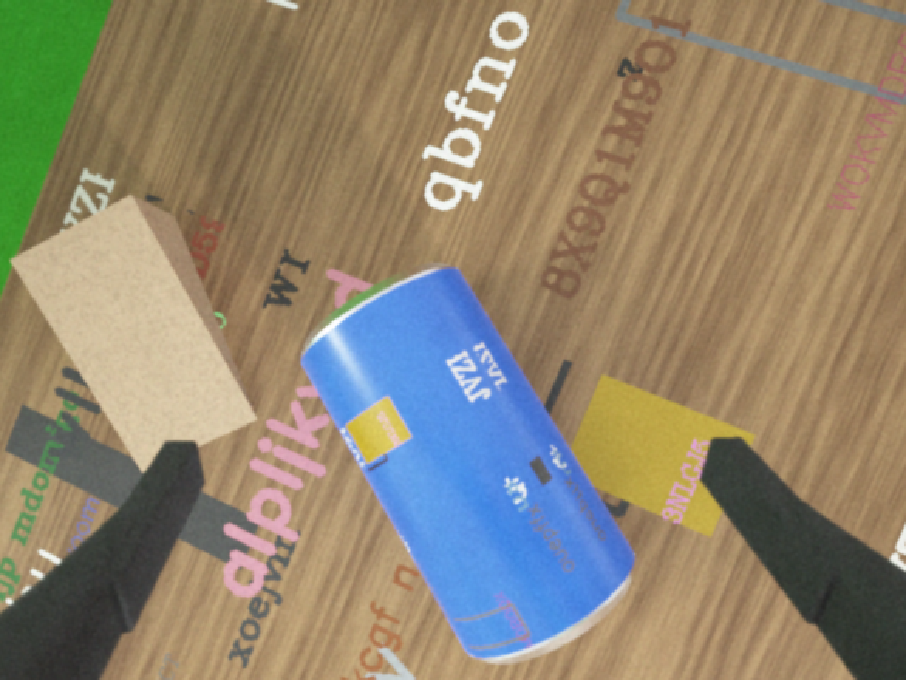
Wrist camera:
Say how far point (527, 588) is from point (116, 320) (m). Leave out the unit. 0.195
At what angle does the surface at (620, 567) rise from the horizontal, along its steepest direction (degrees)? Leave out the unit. 55
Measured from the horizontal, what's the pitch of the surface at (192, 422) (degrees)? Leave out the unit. 17
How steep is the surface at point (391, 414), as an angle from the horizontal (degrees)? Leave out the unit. 15
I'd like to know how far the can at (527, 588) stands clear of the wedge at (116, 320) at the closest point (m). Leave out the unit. 0.046
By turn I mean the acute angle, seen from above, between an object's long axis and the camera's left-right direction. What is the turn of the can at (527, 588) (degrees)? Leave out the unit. 59
